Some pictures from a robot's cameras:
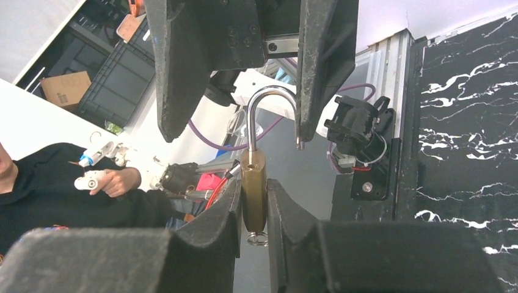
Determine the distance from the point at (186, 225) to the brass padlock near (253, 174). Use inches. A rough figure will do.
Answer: 2
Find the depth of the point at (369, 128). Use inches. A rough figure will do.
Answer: 17
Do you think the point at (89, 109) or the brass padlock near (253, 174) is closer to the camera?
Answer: brass padlock near (253, 174)
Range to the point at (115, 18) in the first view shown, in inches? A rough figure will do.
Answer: 94
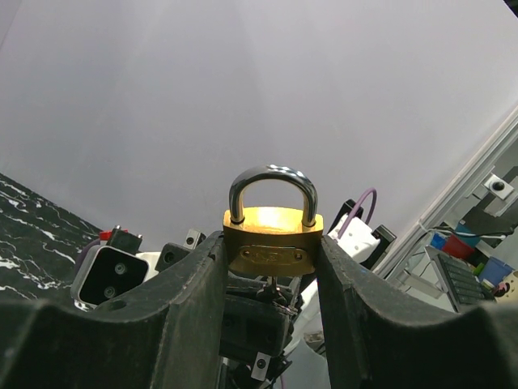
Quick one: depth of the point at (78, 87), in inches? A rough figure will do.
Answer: 31
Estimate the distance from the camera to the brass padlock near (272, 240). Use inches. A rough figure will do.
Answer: 5
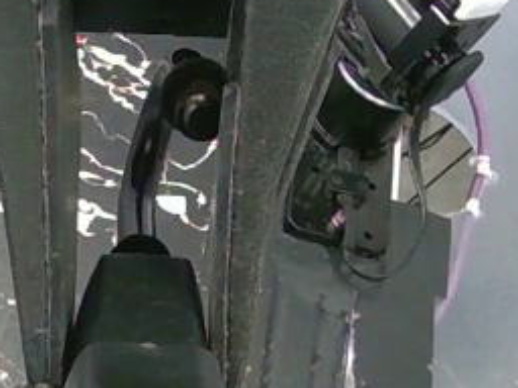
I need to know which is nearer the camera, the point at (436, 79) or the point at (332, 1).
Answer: point at (332, 1)
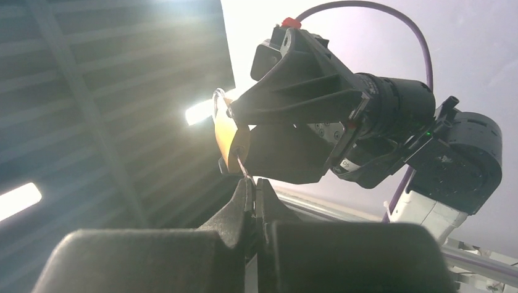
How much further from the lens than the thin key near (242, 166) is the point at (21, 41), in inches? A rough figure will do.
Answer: 51
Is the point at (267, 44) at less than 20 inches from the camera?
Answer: Yes
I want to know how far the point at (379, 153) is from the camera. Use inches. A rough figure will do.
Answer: 11
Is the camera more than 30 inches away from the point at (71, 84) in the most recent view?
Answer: Yes
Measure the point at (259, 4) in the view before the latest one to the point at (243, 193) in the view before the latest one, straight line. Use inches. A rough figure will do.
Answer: 1
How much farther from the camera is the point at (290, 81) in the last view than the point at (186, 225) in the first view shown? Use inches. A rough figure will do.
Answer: 4
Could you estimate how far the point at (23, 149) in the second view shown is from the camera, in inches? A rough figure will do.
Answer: 33
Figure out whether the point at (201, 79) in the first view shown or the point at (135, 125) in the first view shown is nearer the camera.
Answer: point at (201, 79) in the first view shown
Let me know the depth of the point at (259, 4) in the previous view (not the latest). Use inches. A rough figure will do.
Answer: 5
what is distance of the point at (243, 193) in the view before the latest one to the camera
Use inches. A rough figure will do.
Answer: 5
